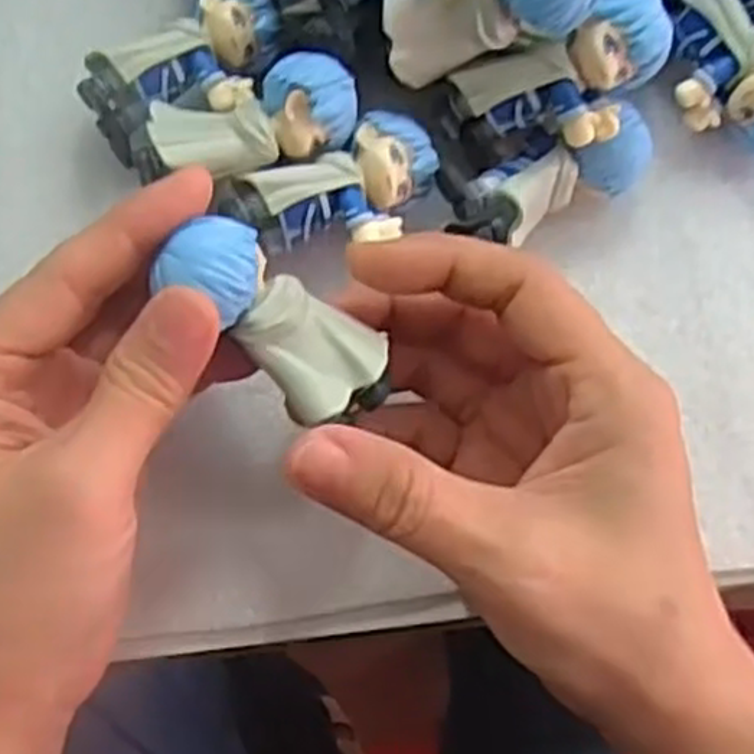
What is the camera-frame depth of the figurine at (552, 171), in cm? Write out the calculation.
Edges: (448, 231), (641, 115)
Physical size across the view ~ 6.4 cm
Size in pixels = sqrt((641 - 448)**2 + (231 - 115)**2) = 225 px
Focal length ~ 1040 px
Depth = focal length * physical size / size in pixels = 1040 * 6.4 / 225 = 29.6 cm
